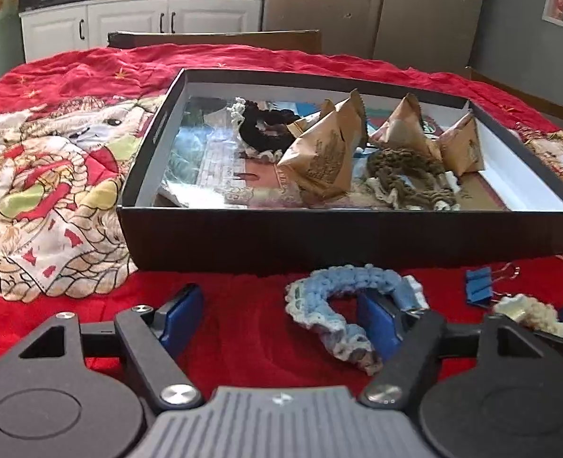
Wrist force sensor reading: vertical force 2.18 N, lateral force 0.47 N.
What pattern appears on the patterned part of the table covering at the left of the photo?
It has a patchwork-like print of light and red areas with dark, winding, vine-like lines.
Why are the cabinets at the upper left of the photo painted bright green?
The cabinets at the upper left are not bright green; they are white.
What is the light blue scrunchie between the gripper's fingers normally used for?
It is normally used for tying back hair.
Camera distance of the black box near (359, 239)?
Approx. 16.9 cm.
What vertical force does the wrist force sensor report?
The wrist force sensor reports a vertical force of 2.18 N.
